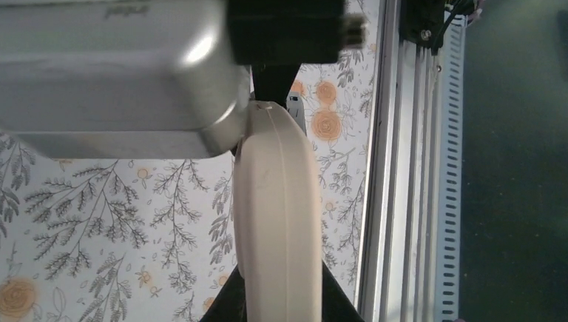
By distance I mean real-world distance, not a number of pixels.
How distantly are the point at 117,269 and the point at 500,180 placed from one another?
1.665 ft

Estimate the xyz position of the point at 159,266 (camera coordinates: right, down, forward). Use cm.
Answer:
(-11.7, 9.8, 29.6)

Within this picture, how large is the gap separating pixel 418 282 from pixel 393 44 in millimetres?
311

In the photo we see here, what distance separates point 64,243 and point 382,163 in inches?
13.76

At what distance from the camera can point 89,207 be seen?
0.28 meters

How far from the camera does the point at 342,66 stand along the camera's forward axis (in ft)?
1.33

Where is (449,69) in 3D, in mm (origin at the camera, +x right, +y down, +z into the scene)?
(241, -133, 469)

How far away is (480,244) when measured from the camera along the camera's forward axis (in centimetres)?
44.3

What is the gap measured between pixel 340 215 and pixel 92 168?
10.34 inches

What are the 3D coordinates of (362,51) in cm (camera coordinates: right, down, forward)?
(10.2, -14.4, 42.1)

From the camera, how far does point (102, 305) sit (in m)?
0.28

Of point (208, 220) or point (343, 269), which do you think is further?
point (343, 269)

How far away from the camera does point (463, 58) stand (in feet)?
1.59

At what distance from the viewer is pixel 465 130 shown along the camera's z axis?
463 mm

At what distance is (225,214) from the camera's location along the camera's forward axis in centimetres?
32.5

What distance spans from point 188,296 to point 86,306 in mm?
85

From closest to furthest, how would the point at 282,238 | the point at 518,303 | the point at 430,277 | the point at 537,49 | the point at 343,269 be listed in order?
the point at 282,238, the point at 343,269, the point at 430,277, the point at 518,303, the point at 537,49

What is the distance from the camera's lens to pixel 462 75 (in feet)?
1.57

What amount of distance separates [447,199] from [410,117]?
0.394ft

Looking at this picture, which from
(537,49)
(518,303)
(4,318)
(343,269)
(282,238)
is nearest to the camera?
(282,238)

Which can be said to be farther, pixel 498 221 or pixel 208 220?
pixel 498 221

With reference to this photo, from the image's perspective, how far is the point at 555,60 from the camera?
22.31 inches
